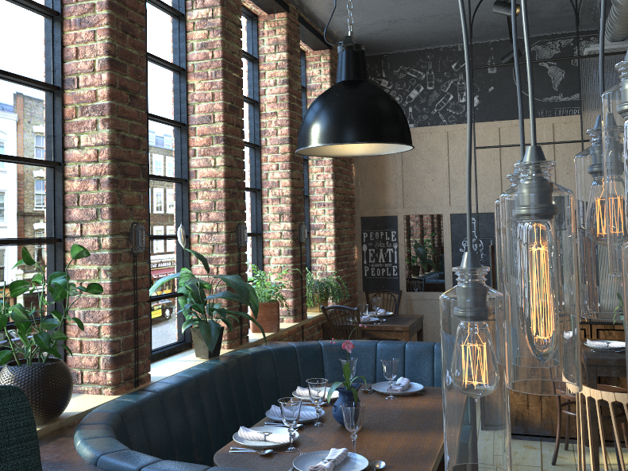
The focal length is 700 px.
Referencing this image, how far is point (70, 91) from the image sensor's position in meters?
3.08

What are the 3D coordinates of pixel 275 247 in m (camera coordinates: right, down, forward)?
(-0.29, 0.09, 5.37)

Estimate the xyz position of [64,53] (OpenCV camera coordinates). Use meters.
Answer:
(-1.13, -0.82, 3.07)

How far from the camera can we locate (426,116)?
7.05 metres

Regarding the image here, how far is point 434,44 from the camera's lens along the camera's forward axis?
6.90 meters

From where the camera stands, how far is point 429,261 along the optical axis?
7.04 metres

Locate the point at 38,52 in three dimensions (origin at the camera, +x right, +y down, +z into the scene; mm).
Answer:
(-1214, -803, 2978)

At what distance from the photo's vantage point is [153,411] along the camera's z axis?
298cm

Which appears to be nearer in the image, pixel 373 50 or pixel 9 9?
pixel 9 9

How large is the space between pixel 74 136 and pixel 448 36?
4.54 meters

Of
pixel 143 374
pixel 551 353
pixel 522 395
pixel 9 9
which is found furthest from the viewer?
pixel 522 395

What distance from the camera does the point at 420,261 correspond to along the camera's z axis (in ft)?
23.2

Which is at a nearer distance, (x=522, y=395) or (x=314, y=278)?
(x=522, y=395)

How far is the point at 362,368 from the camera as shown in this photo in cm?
428

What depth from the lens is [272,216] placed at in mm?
5376

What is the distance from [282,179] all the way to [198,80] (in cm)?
135

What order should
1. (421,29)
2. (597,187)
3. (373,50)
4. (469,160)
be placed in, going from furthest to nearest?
(373,50) → (421,29) → (597,187) → (469,160)

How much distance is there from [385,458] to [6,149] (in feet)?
6.33

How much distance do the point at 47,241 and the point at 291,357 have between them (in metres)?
1.77

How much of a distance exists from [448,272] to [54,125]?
185 inches

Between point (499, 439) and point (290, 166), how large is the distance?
458 centimetres

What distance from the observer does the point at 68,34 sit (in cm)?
306

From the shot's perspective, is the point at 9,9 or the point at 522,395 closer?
the point at 9,9
